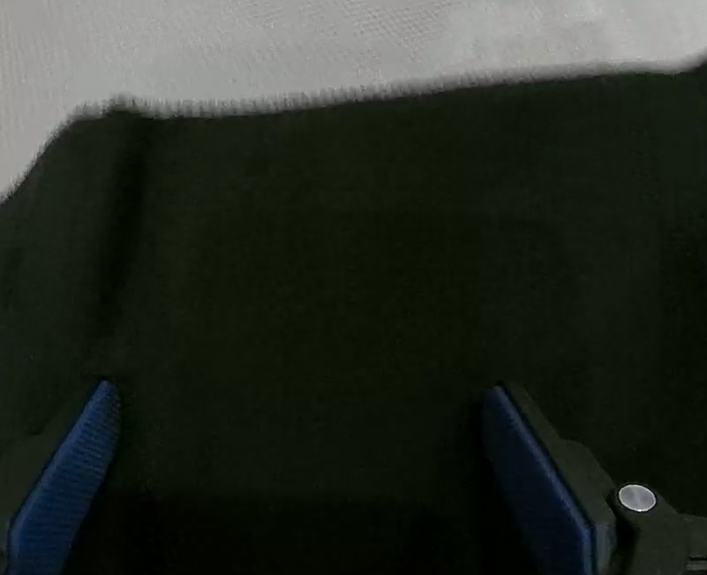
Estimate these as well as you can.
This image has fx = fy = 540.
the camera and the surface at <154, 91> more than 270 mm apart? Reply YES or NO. NO
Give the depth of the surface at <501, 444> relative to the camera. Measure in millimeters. about 102 mm
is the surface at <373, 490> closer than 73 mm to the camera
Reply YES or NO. NO
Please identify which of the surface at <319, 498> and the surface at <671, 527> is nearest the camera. the surface at <671, 527>
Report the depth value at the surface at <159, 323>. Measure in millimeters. about 111 mm
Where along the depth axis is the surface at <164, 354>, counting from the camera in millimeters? about 109 mm
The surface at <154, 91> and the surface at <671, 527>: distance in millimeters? about 174 mm
